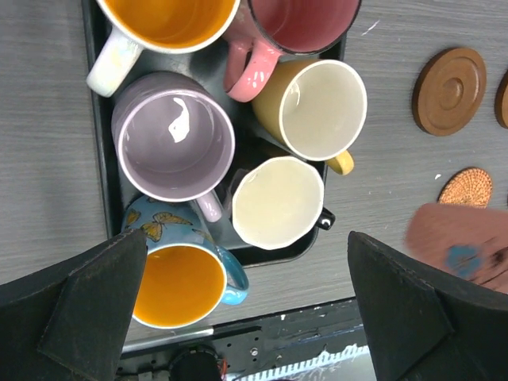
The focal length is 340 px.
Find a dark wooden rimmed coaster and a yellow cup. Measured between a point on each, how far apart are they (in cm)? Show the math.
Dark wooden rimmed coaster: at (448, 91), depth ≈ 43.5 cm
Yellow cup: at (311, 102), depth ≈ 32.3 cm
Gap in the image plane ≈ 20.0 cm
Depth gap = 43.5 - 32.3 = 11.2 cm
Straight-line distance = sqrt(gap in the image plane^2 + depth gap^2) = sqrt(20.0^2 + 11.2^2) = 22.9 cm
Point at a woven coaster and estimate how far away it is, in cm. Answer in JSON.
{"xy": [467, 190], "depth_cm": 51.9}
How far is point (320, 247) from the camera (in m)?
0.471
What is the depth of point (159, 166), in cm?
34.4
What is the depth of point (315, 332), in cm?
53.3
